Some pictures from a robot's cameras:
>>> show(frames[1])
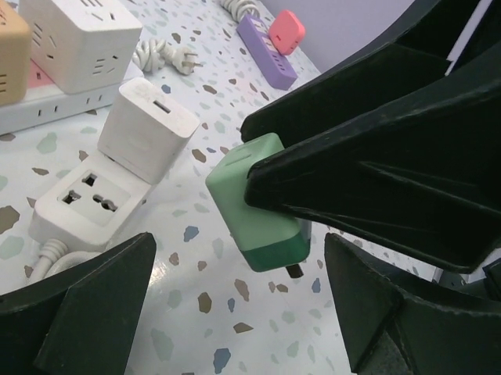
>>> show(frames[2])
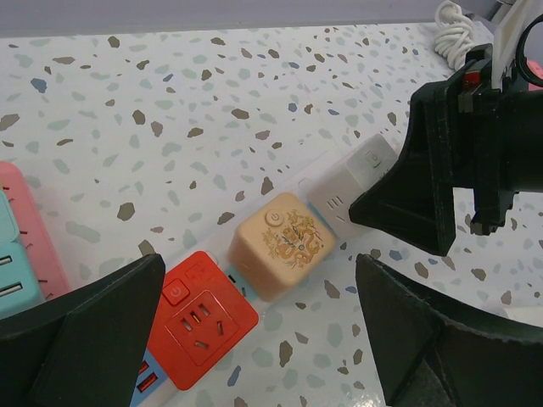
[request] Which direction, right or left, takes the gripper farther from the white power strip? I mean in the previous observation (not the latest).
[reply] Right.
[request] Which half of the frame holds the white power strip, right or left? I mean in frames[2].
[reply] Right.
